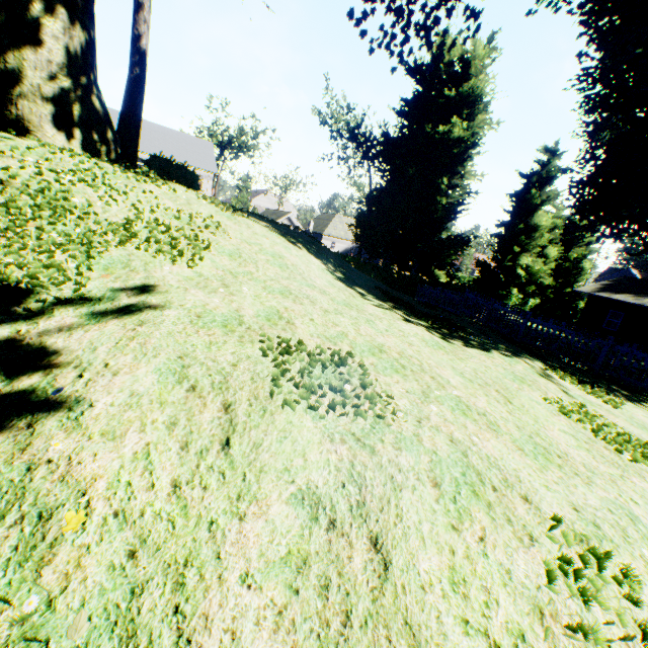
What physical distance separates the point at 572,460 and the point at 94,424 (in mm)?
4587

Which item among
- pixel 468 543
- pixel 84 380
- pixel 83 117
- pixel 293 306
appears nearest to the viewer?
pixel 468 543

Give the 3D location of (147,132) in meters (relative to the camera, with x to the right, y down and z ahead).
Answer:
(-22.51, -24.45, 41.28)

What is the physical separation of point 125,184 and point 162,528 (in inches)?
285

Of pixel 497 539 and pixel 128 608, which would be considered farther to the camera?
pixel 497 539

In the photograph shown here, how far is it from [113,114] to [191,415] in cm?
5224

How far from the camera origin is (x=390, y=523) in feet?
7.00

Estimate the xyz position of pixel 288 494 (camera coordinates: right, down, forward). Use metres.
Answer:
(-0.24, 1.12, 2.12)

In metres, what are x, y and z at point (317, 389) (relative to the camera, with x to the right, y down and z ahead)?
(-0.06, 0.62, 3.08)

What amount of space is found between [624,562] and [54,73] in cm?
1185

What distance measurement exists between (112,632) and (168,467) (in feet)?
2.59

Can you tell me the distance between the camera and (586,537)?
243cm

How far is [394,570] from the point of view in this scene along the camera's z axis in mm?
1947

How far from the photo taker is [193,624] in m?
1.64

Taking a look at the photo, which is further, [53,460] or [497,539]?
[497,539]

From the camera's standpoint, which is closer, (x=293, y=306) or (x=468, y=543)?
(x=468, y=543)

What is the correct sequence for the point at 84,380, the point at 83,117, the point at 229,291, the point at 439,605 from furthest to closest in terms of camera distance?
the point at 83,117, the point at 229,291, the point at 84,380, the point at 439,605

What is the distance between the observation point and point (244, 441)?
2471 mm

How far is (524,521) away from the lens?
8.10 ft

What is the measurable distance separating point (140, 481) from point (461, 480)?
2.31 m

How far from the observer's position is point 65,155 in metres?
7.12

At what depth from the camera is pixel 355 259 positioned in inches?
1212

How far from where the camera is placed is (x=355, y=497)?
7.07 feet
